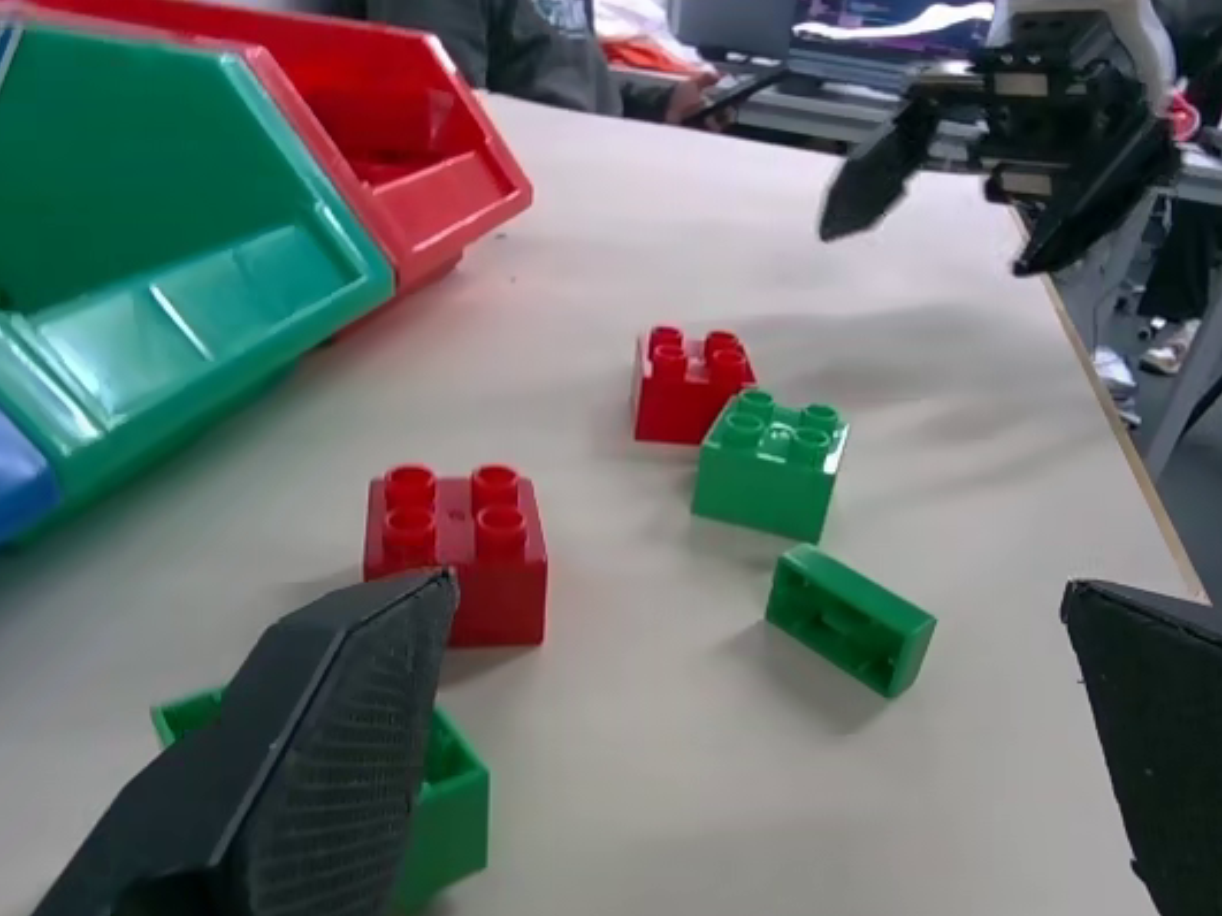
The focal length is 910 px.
The width of the green block seen at column 850, row 620 is 2 cm.
The longest measurement of the green block seen at column 850, row 620 is around 4 cm.
The green block seen at column 850, row 620 lies at roughly 18 cm from the camera.
